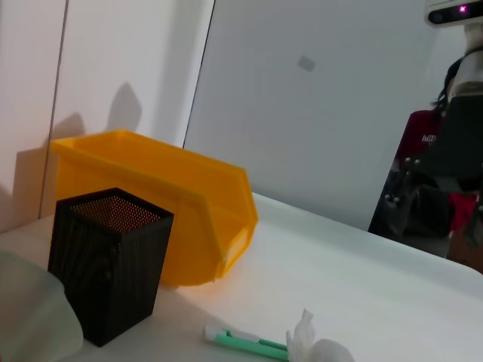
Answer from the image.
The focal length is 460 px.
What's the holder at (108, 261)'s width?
About 99 mm.
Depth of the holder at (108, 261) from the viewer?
It's roughly 367 mm from the lens.
